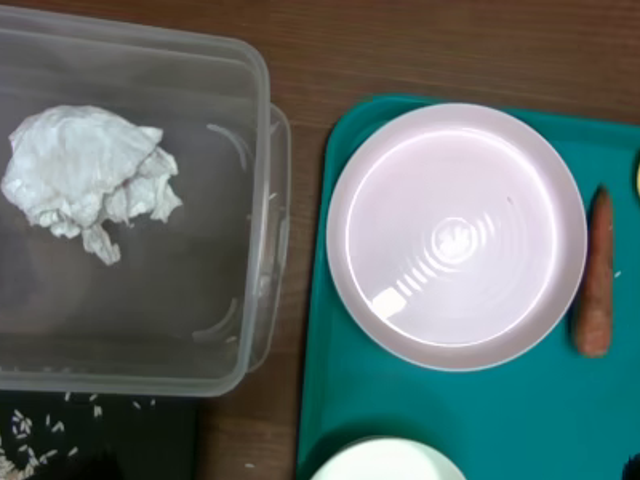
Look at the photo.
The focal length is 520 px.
Query: Can I get the width of the plate at [456, 218]? (Unit: mm)
Result: 188 millimetres
